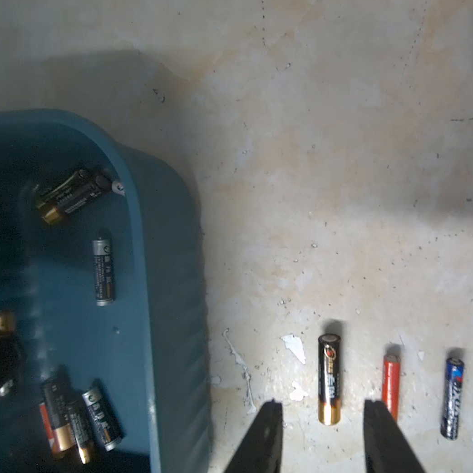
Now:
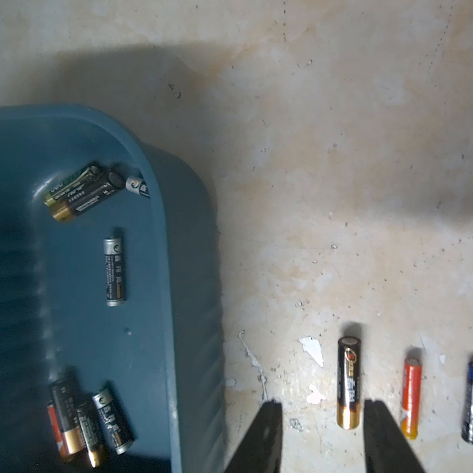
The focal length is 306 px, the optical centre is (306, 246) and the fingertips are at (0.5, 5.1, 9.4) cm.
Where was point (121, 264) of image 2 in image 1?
[111, 265]
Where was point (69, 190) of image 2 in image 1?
[58, 193]
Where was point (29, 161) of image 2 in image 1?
[19, 165]
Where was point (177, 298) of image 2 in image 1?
[155, 296]
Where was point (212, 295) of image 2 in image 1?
[195, 294]
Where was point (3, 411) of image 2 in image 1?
out of view
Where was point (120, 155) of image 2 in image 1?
[101, 159]
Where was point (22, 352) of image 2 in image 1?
[15, 351]
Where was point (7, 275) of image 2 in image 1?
[0, 277]
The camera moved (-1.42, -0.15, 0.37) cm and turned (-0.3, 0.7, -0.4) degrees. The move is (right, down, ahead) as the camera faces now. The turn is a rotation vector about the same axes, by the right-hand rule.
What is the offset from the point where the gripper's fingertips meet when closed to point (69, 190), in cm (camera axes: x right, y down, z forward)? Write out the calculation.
In image 1: (58, 193)
Lens distortion: small
With the camera's turn undone = (58, 193) rotated by (0.3, -0.7, 0.4) degrees = (52, 189)
Shift in x = 52 - 69 = -17 px
Pixels from centre = 52 - 306 = -254 px
Depth = (focal length * move right - pixels from centre * move ahead) / shift = (306 * (-1.42) - (-254) * 0.37) / (-17) = (-434.52 - (-93.98)) / (-17) = -340.54 / (-17) = 20.0 cm
Right of the camera ~ -15.6 cm
Down from the camera ~ -3.4 cm
From the fingertips = (right, down, depth) - fingertips = (-15.6, -3.4, 20.0) - (0.5, 5.1, 9.4) = (-16.1, -8.5, 10.6) cm
Between the fingers? no
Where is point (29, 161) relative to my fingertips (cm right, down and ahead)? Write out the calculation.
In image 1: (19, 165)
Lens distortion: small
With the camera's turn undone = (19, 165) rotated by (0.3, -0.7, 0.4) degrees = (12, 160)
Shift in x = 12 - 29 = -17 px
Pixels from centre = 12 - 306 = -294 px
Depth = (focal length * move right - pixels from centre * move ahead) / shift = (306 * (-1.42) - (-294) * 0.37) / (-17) = (-434.52 - (-108.78)) / (-17) = -325.74 / (-17) = 19.2 cm
Right of the camera ~ -17.5 cm
Down from the camera ~ -5.0 cm
From the fingertips = (right, down, depth) - fingertips = (-17.5, -5.0, 19.2) - (0.5, 5.1, 9.4) = (-18.0, -10.1, 9.8) cm
Between the fingers? no
